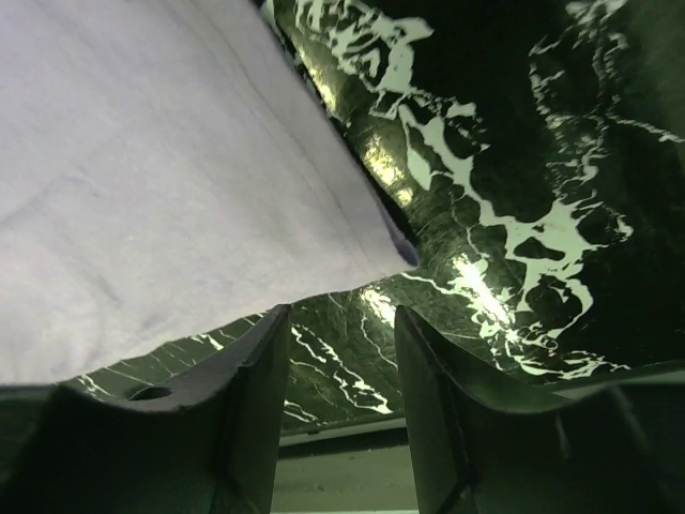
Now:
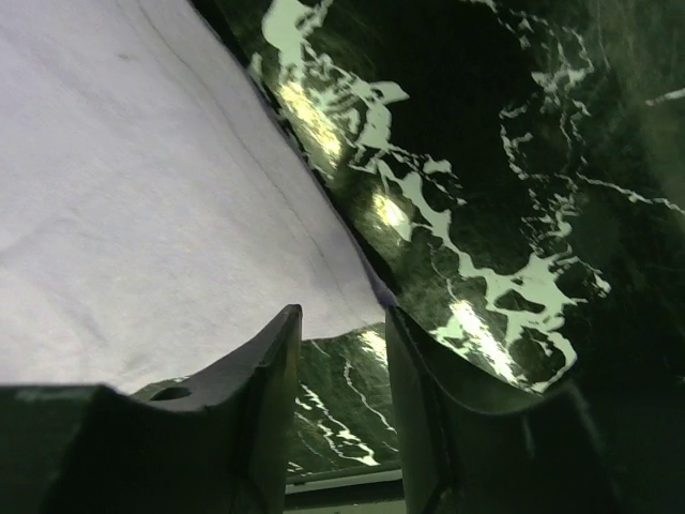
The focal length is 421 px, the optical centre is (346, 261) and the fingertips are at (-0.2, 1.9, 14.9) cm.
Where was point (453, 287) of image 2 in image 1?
[472, 236]
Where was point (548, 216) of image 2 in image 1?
[574, 160]
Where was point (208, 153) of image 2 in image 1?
[221, 103]
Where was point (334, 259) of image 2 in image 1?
[352, 211]
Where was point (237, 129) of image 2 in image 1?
[251, 75]
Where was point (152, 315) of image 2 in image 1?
[167, 274]
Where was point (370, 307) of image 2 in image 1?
[389, 258]
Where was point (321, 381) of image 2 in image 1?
[337, 334]
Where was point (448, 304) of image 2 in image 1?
[467, 254]
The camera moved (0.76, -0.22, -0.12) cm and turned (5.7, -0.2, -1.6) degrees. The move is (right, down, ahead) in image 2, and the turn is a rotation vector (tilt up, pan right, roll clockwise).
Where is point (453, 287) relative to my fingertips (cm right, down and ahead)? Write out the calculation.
Match in image 1: (472, 236)
Lens distortion: small
Corrected for the turn = (472, 236) rotated by (-5.7, 0.2, 1.6) degrees = (474, 281)
Disparity in x = 474 − 453 = 21 px
Pixels from centre = 474 − 346 = 128 px
Depth = (focal length × move right − pixels from centre × move ahead) ÷ disparity = (421 × 0.76 − 128 × (-0.12)) ÷ 21 = (319.96 − (-15.36)) ÷ 21 = 335.32 ÷ 21 = 16.0 cm
Right of the camera = (x − centre x) × depth ÷ focal length = (453 − 346) × 16.0 ÷ 421 = 4.1 cm
Down from the camera = (y − centre y) × depth ÷ focal length = (287 − 261) × 16.0 ÷ 421 = 1.0 cm
From the fingertips = (right, down, depth) − fingertips = (4.1, 1.0, 16.0) − (-0.2, 1.9, 14.9) = (4.3, -0.9, 1.1) cm
Is that point where the fingertips would close? maybe
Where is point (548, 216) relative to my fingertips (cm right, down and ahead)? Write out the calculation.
Match in image 1: (574, 160)
Lens distortion: small
Corrected for the turn = (574, 160) rotated by (-5.7, 0.2, 1.6) degrees = (574, 210)
Disparity in x = 574 − 548 = 26 px
Pixels from centre = 574 − 346 = 228 px
Depth = (focal length × move right − pixels from centre × move ahead) ÷ disparity = (421 × 0.76 − 228 × (-0.12)) ÷ 26 = (319.96 − (-27.36)) ÷ 26 = 347.32 ÷ 26 = 13.4 cm
Right of the camera = (x − centre x) × depth ÷ focal length = (548 − 346) × 13.4 ÷ 421 = 6.4 cm
Down from the camera = (y − centre y) × depth ÷ focal length = (216 − 261) × 13.4 ÷ 421 = -1.4 cm
From the fingertips = (right, down, depth) − fingertips = (6.4, -1.4, 13.4) − (-0.2, 1.9, 14.9) = (6.6, -3.3, -1.5) cm
Is that point where the fingertips would close? no
